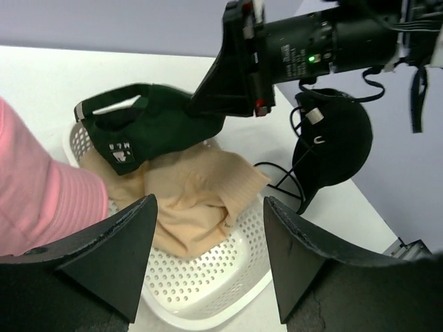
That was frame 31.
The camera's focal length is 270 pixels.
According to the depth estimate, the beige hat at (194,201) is 41.5 cm from the camera.
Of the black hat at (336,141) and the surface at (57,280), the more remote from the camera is the black hat at (336,141).
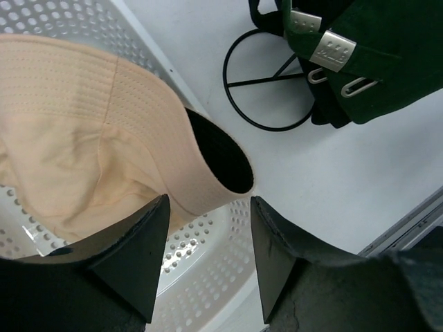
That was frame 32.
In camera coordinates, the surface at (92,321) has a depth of 6.7 cm.
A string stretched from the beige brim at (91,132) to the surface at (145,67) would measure 9.2 cm.
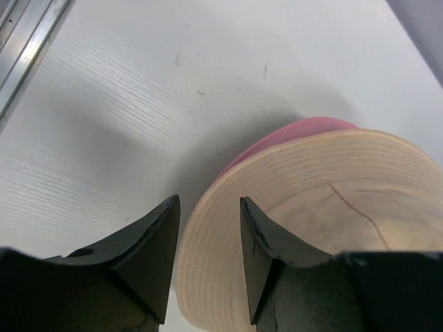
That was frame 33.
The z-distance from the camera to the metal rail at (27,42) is 22.7 cm.
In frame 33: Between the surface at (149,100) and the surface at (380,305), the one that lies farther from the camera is the surface at (149,100).
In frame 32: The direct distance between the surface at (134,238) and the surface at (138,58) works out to 23.5 cm.
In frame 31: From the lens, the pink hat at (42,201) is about 22.7 cm away.
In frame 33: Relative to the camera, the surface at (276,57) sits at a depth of 32.6 cm.
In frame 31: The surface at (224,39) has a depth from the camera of 23.3 cm.
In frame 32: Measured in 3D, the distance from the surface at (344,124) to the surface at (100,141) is 20.6 cm.
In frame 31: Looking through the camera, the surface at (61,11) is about 53.7 cm away.
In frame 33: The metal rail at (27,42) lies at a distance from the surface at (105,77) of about 6.4 cm.
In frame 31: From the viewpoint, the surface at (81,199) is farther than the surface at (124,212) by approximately 16.2 cm.
